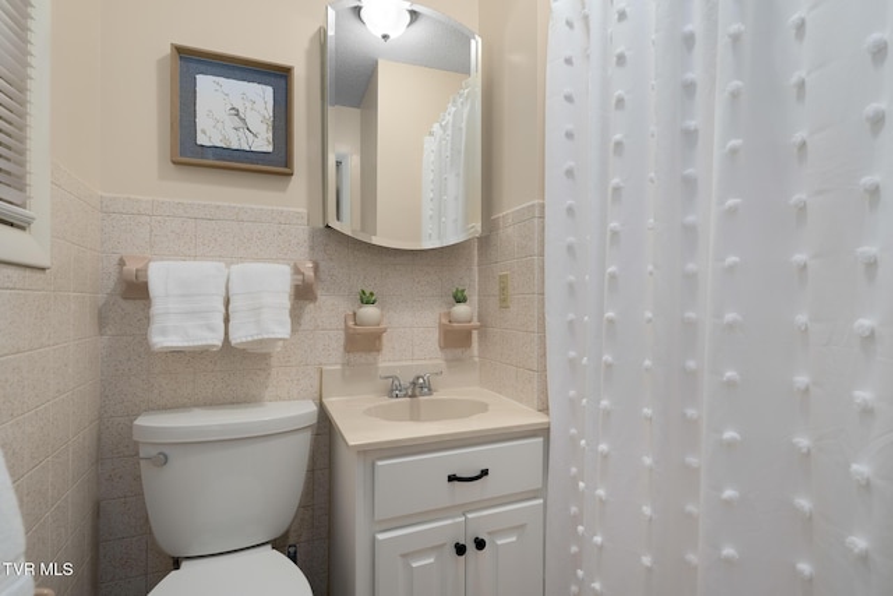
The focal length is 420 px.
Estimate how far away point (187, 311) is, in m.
1.159
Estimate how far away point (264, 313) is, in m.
1.221
